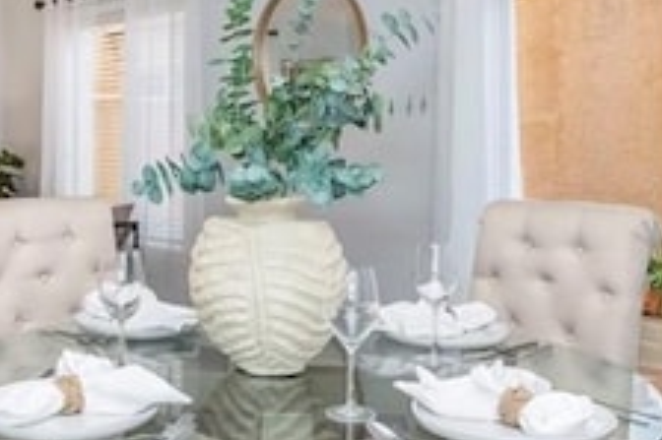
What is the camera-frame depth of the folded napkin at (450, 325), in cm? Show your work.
Edges: (379, 322), (500, 324)
Actual span across the view: about 26.7 cm
Span in the image = sqrt((500 - 379)^2 + (324 - 322)^2) = 121 px
Focal length: about 900 px
Distance from the camera = focal length * actual span / span in the image = 900 * 26.7 / 121 = 198.6 cm
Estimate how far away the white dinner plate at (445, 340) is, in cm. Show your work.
Edges: (381, 338), (510, 336)
Actual span across the view: about 27.8 cm
Span in the image = sqrt((510 - 381)^2 + (338 - 336)^2) = 129 px
Distance from the camera = focal length * actual span / span in the image = 900 * 27.8 / 129 = 194.0 cm
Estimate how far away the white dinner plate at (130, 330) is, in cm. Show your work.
Edges: (75, 327), (196, 330)
Actual span across the view: about 27.0 cm
Span in the image = sqrt((196 - 75)^2 + (330 - 327)^2) = 121 px
Distance from the camera = focal length * actual span / span in the image = 900 * 27.0 / 121 = 200.8 cm
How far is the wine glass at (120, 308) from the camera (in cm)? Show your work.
Edges: (126, 242), (122, 359)
Actual span across the view: about 23.4 cm
Span in the image = sqrt((126 - 122)^2 + (359 - 242)^2) = 117 px
Distance from the camera = focal length * actual span / span in the image = 900 * 23.4 / 117 = 180.0 cm
